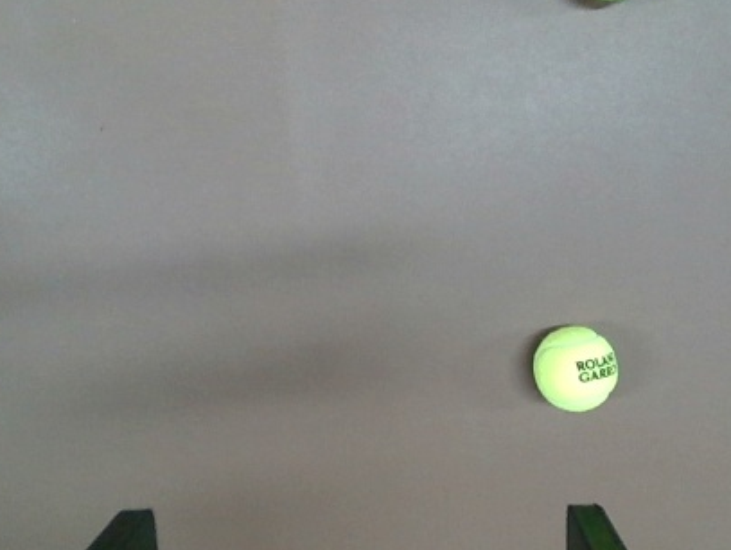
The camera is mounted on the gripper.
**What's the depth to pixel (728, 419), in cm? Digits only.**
58.9

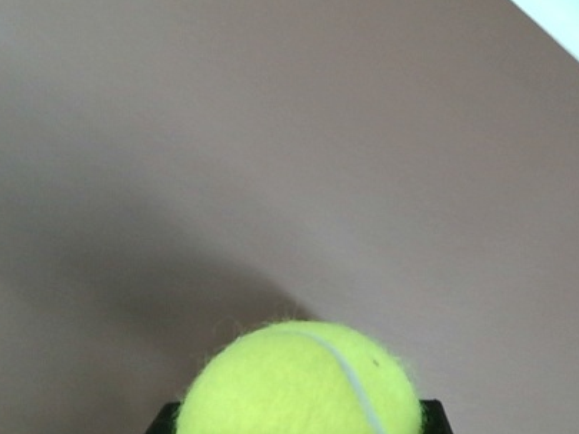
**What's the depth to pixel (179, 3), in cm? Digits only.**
24.1

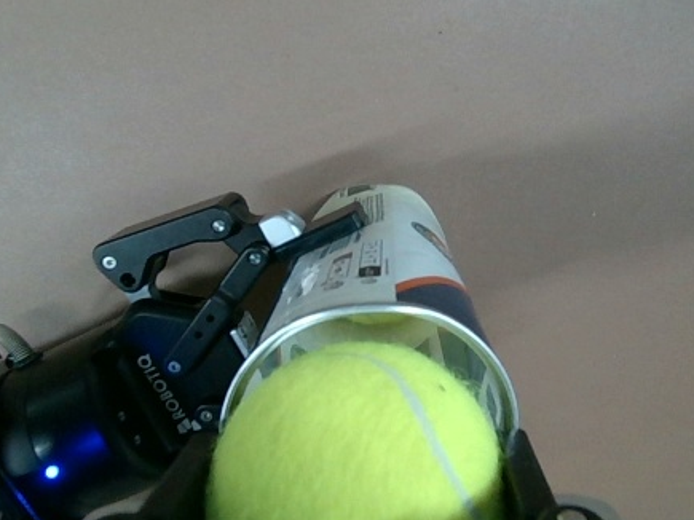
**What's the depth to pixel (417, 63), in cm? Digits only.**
32.1

